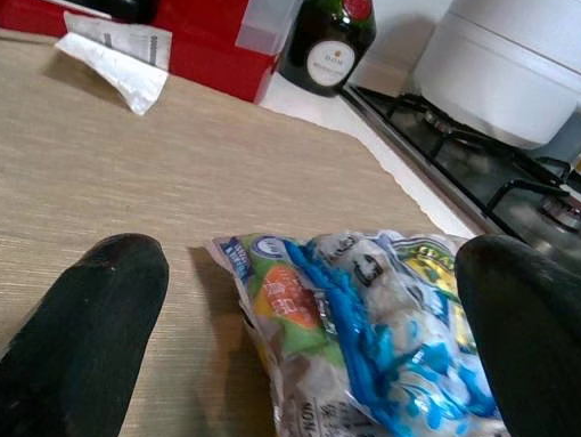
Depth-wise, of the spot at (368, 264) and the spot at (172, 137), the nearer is the spot at (368, 264).
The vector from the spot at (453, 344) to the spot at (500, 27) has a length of 17.3 inches.
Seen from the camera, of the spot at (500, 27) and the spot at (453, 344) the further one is the spot at (500, 27).
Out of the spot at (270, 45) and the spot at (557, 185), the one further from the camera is the spot at (557, 185).
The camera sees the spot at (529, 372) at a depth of 3.0 inches.
